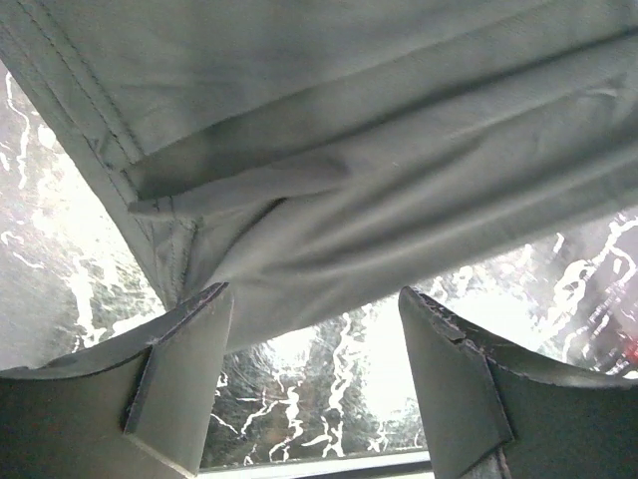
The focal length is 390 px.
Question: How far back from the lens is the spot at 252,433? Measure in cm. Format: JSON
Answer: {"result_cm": 29.7}

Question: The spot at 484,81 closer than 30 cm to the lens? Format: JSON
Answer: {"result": true}

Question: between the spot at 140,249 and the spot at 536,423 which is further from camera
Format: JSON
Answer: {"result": "spot at 140,249"}

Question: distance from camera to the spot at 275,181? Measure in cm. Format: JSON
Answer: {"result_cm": 19.4}

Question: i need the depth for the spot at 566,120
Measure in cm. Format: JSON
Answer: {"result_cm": 20.8}

